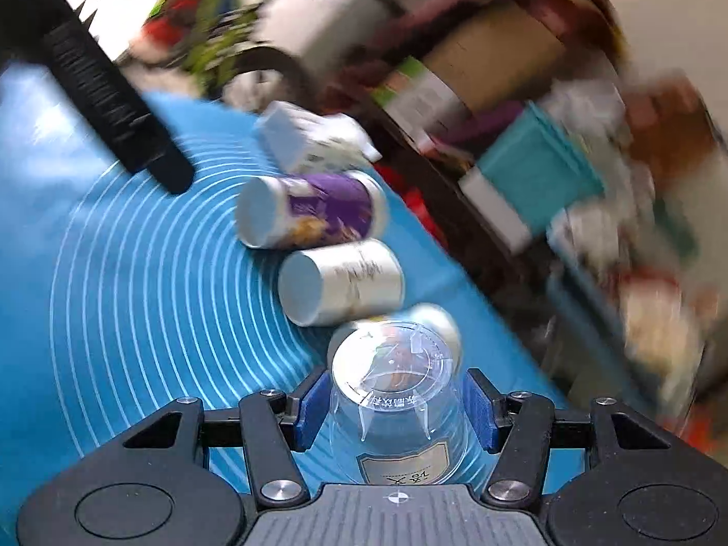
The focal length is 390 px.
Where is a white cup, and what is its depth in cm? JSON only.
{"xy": [357, 279], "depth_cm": 26.3}
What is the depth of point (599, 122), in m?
0.896
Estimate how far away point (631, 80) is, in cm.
108.2
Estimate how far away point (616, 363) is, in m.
0.942
